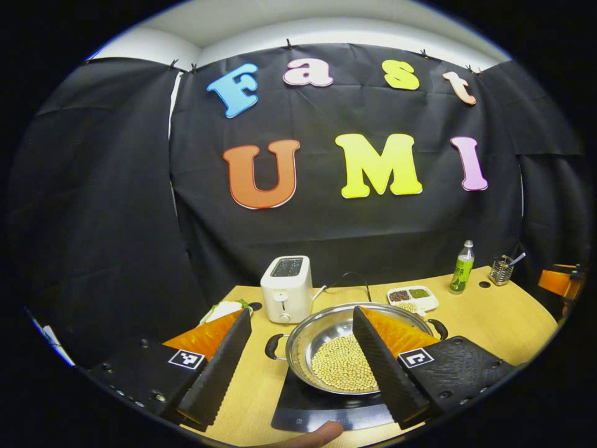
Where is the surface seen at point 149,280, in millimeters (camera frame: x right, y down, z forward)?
(-562, 238, 562)

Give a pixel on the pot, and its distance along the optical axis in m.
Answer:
[345, 358], 0.284 m

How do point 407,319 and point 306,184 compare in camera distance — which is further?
point 306,184

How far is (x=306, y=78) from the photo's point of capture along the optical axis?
2.126ft

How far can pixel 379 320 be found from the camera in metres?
0.11

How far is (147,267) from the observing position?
0.57m

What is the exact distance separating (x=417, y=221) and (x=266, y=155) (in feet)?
2.17

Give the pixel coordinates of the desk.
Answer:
[494,317]

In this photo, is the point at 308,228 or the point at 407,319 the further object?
the point at 308,228

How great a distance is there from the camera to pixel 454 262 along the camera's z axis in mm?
659

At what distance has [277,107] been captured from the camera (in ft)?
2.26

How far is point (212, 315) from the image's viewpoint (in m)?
0.46

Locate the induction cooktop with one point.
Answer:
(308, 410)

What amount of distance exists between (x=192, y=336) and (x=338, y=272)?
28.00 inches

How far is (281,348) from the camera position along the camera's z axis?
14.89 inches

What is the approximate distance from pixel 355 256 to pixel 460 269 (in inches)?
15.76

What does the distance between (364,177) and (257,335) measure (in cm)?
69.4

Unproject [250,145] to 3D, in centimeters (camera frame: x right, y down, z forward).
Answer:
(-19.2, -35.8, 72.4)

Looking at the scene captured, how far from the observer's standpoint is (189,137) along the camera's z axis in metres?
0.72
